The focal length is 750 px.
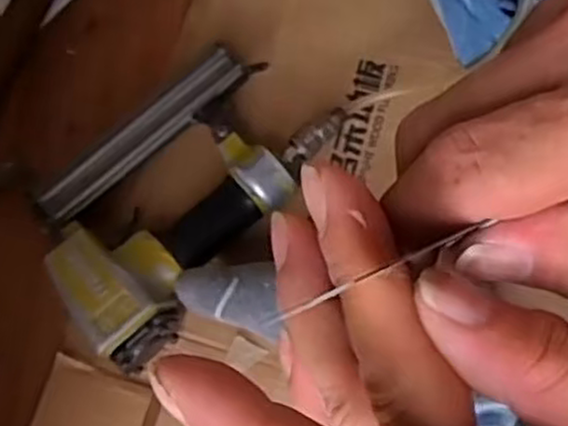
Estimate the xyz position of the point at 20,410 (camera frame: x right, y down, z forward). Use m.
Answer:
(-0.231, 0.174, 0.646)

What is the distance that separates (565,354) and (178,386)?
8.4cm

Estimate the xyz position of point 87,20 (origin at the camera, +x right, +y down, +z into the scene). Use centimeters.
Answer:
(-18.4, -18.1, 69.1)

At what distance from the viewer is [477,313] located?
0.559 feet

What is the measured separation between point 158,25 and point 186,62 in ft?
0.15

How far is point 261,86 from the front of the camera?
64.2 centimetres

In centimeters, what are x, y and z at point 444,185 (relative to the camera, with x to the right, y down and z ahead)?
(3.6, -0.6, 16.9)

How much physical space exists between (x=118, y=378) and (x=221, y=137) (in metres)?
0.21

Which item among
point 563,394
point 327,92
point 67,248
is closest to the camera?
point 563,394

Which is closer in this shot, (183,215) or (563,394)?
(563,394)

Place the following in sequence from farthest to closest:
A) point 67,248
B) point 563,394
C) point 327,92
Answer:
1. point 327,92
2. point 67,248
3. point 563,394

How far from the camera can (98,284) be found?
552 millimetres

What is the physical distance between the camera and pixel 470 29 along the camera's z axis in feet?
1.78

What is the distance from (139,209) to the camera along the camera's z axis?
1.975ft

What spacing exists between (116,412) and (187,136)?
22.9 centimetres

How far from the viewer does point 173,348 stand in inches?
23.53

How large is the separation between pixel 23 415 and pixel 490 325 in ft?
1.87

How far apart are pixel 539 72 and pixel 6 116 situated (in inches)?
23.68

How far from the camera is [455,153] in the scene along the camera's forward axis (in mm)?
169

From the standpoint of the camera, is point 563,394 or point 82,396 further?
point 82,396

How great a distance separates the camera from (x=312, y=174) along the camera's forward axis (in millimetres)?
178

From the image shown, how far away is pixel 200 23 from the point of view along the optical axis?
0.68 m

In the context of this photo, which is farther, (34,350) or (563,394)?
(34,350)
